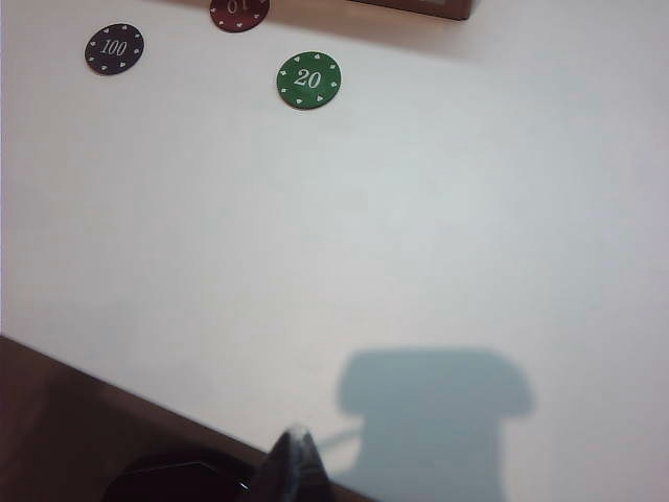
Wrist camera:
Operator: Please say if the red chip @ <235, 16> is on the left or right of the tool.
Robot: Left.
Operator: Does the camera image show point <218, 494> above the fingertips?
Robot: No.
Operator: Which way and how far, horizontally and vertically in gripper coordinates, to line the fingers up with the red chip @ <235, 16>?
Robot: 6.4 cm to the left, 4.9 cm up.
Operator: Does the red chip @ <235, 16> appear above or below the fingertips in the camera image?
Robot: Above.
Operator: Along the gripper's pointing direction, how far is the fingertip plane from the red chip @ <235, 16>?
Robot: 27.5 cm.
